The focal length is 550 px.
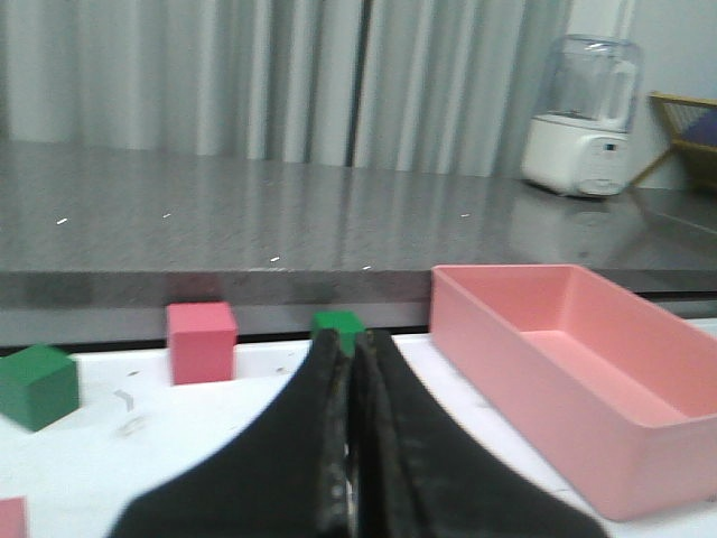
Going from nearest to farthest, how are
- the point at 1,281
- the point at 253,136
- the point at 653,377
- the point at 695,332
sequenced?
1. the point at 1,281
2. the point at 695,332
3. the point at 653,377
4. the point at 253,136

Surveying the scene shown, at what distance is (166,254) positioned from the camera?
0.61 meters

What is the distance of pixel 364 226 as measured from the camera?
822 millimetres

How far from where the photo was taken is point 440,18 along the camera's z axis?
1248mm

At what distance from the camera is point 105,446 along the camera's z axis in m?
0.45

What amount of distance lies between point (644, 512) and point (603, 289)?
32.0 centimetres

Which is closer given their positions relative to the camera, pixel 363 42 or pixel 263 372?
pixel 263 372

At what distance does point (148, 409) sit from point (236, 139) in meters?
0.79

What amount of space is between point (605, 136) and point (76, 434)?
3.949ft

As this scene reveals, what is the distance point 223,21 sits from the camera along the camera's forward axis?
1.08 meters

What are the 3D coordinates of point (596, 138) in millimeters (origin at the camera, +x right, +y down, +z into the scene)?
(539, -240, 1257)

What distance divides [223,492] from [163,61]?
1.15 meters

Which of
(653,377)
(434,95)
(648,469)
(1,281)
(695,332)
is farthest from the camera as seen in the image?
(434,95)

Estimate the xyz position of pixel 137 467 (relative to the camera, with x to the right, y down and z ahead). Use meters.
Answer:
(-0.175, 0.176, 0.436)

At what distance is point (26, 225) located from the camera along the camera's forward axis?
629 mm

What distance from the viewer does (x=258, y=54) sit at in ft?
3.66

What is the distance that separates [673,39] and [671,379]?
1250 mm

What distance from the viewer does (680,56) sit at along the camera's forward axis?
155.2 centimetres

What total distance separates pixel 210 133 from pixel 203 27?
0.668ft

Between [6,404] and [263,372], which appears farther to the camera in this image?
[263,372]

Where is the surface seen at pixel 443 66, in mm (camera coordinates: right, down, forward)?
(196, -416, 1294)

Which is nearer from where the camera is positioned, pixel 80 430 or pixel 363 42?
pixel 80 430

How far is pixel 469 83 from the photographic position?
1.33m
